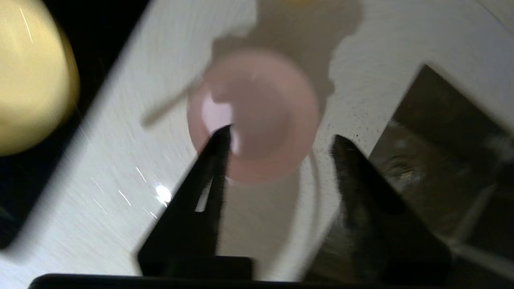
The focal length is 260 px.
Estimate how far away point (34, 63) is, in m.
0.229
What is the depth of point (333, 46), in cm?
30.1
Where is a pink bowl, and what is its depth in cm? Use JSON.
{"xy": [257, 117], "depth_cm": 28.5}
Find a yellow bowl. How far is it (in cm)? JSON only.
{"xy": [32, 80], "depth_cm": 22.8}
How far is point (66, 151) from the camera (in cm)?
25.5
